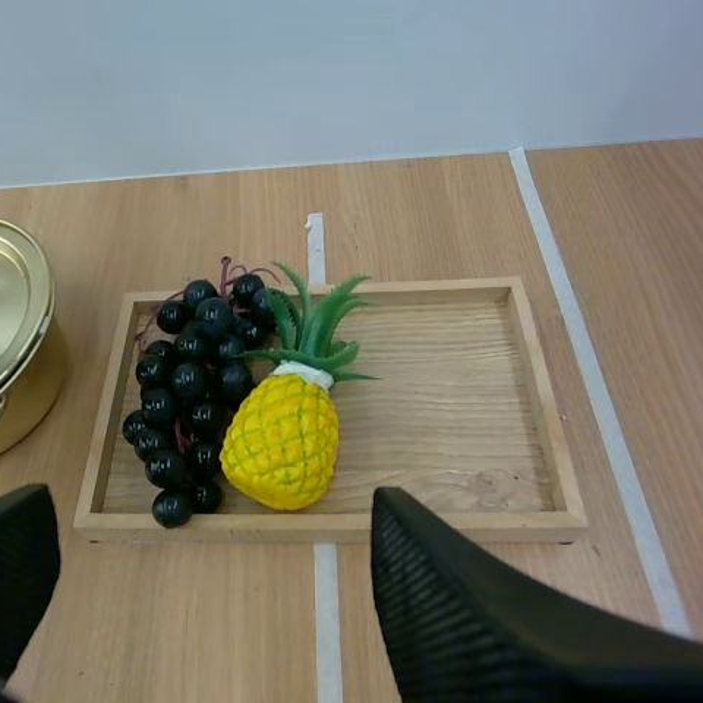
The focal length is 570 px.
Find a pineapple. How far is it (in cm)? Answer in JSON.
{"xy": [281, 440], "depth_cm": 26.9}
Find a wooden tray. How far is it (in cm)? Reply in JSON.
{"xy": [457, 425], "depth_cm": 32.5}
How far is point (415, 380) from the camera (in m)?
0.344
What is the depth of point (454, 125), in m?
0.440
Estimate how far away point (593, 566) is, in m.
0.285
